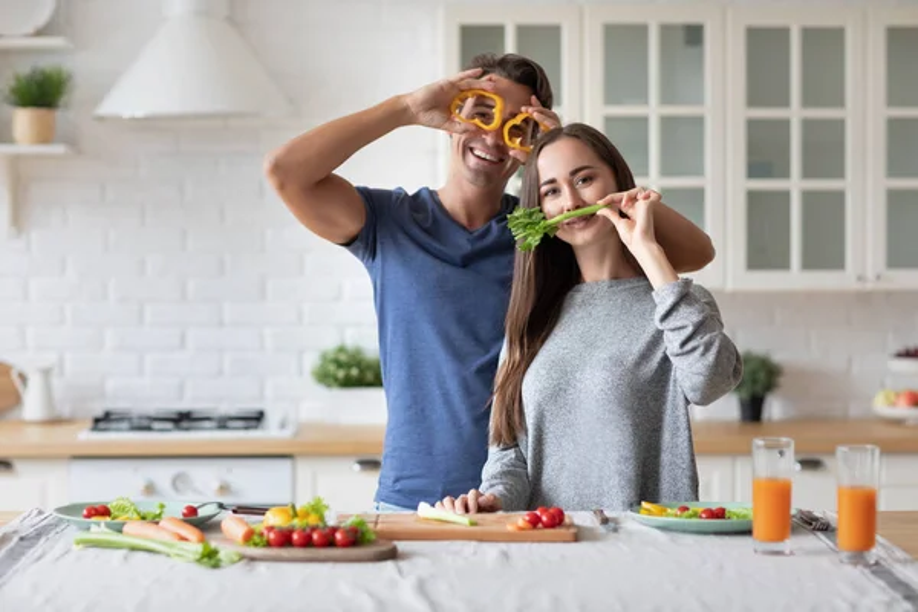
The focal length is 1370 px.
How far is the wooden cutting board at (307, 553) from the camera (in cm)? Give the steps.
Endpoints: (224, 549), (397, 550)
True size: about 26.6 cm
Size in the image = sqrt((397 - 224)^2 + (550 - 549)^2) = 173 px
Depth = focal length * true size / size in the image = 1370 * 26.6 / 173 = 210.6 cm
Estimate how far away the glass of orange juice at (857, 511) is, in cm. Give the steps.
Endpoints: (857, 445), (857, 563)
True size: about 18.0 cm
Size in the image = 563 - 445 = 118 px
Depth = focal length * true size / size in the image = 1370 * 18.0 / 118 = 209.0 cm
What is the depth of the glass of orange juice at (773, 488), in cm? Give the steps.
Endpoints: (773, 437), (773, 553)
True size: about 18.1 cm
Size in the image = 553 - 437 = 116 px
Depth = focal length * true size / size in the image = 1370 * 18.1 / 116 = 213.8 cm
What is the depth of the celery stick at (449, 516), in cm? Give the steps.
Endpoints: (417, 505), (476, 524)
True size: about 10.4 cm
Size in the image = sqrt((476 - 417)^2 + (524 - 505)^2) = 62 px
Depth = focal length * true size / size in the image = 1370 * 10.4 / 62 = 229.8 cm
